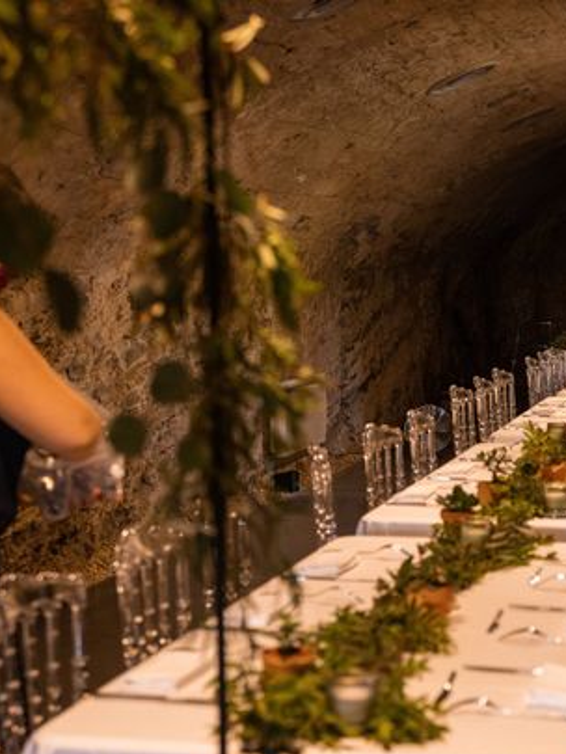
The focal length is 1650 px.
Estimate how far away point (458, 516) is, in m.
5.14
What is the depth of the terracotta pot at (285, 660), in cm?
330.1
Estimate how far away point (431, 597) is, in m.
4.08
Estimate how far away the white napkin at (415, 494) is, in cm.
626.2
